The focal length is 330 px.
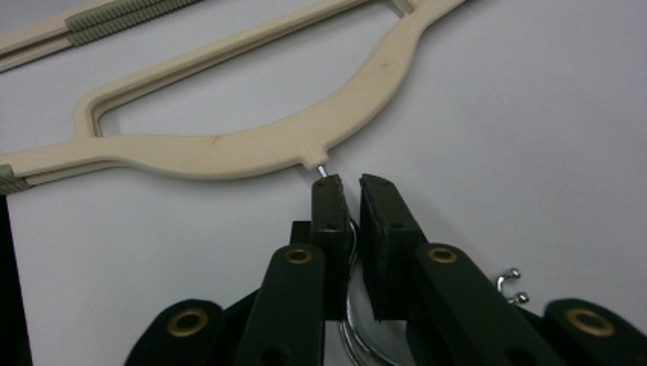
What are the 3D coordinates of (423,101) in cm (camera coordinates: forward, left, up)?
(13.2, -4.0, 3.2)

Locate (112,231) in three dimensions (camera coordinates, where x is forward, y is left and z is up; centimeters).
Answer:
(11.6, 7.4, -1.7)

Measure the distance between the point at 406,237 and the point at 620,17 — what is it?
157mm

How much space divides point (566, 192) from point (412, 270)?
3.01 inches

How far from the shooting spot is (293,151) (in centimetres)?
12.0

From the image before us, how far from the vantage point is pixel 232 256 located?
0.11 meters

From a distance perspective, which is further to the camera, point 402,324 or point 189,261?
point 189,261

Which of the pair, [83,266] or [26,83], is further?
[26,83]

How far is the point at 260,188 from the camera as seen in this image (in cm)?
11.9

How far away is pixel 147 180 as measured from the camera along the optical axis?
124 mm

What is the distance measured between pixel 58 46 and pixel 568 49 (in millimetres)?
231

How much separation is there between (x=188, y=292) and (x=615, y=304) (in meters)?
0.13

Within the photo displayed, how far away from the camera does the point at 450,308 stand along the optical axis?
54mm

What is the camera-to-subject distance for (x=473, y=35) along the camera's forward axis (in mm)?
146

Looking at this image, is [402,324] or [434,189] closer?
[402,324]

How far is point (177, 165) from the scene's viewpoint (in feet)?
0.40

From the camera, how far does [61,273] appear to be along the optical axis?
11.0 centimetres

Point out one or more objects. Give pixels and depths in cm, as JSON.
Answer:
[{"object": "shiny metal hook", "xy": [350, 304], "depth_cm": 8.4}]
